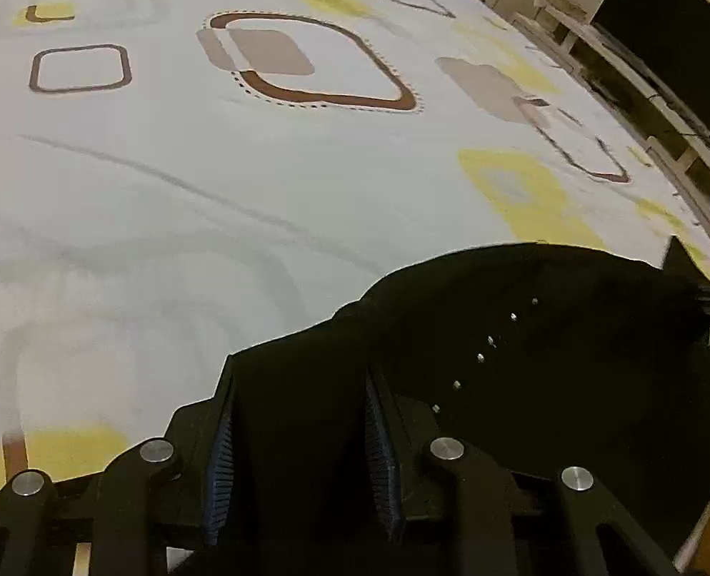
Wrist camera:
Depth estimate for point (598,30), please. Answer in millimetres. Approximately 1696 mm.
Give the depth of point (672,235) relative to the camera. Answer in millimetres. Close to 668 mm.
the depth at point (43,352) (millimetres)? Point (43,352) sits about 200 mm away.
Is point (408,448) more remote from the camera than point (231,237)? No
